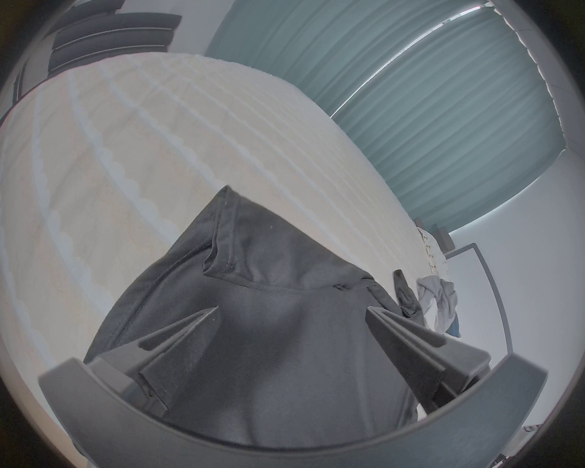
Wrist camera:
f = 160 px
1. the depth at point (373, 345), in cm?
~19.1 cm
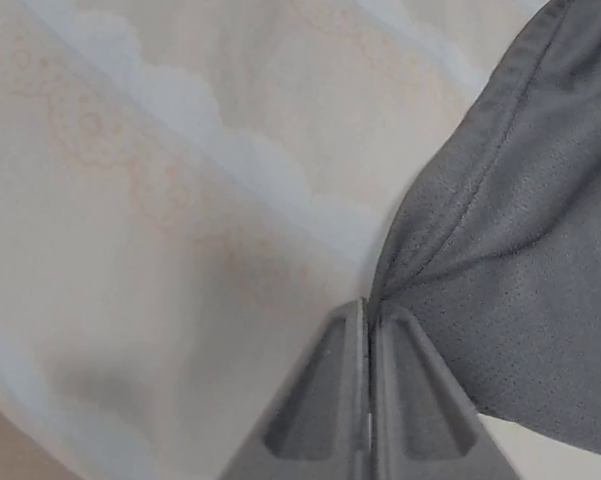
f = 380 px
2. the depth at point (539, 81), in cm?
~12.1 cm
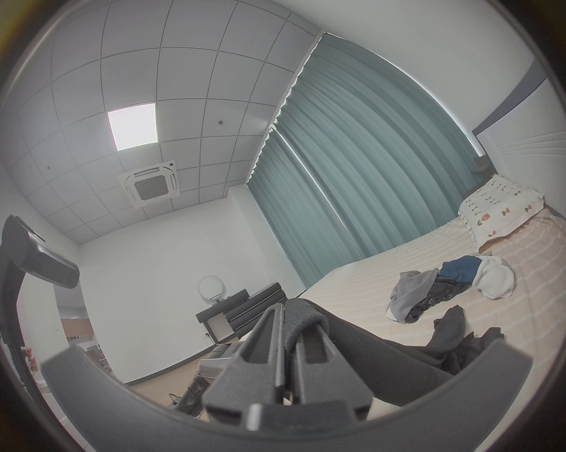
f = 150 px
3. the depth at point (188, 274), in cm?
~262.2 cm
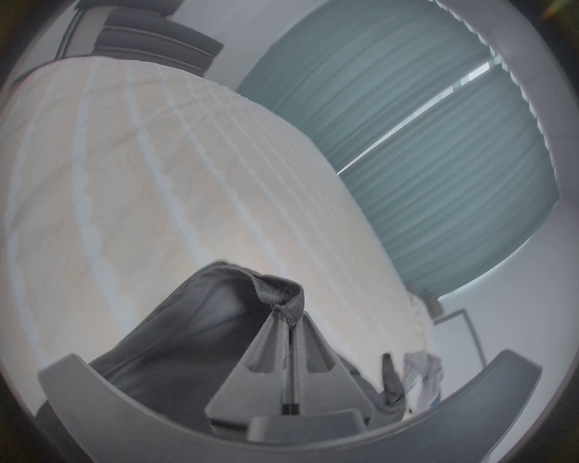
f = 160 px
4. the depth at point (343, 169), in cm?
~129.7 cm
